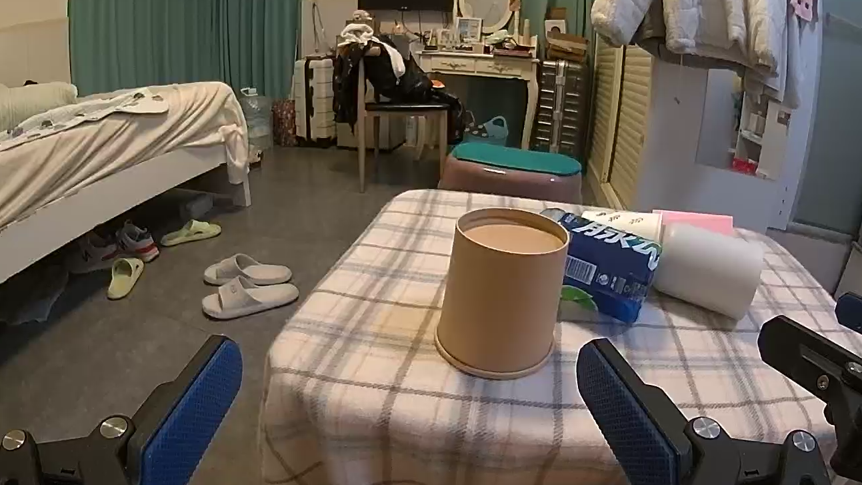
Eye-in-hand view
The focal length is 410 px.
**Question:** What does the tan paper cup measure across? (Unit: cm) Answer in a sentence.
**Answer:** A grasp on the tan paper cup requires a jaw opening of about 7.3 centimeters.

**Question:** Before I go further, how long is the tan paper cup? (Unit: cm) Answer in a sentence.
**Answer:** The physical length of the tan paper cup comes to roughly 11.7 centimeters.

**Question:** Can you measure the plaid-covered table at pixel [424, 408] to the tan paper cup at pixel [501, 295]? (Unit: cm) Answer in a sentence.
**Answer:** The plaid-covered table and the tan paper cup are 8.1 centimeters apart.

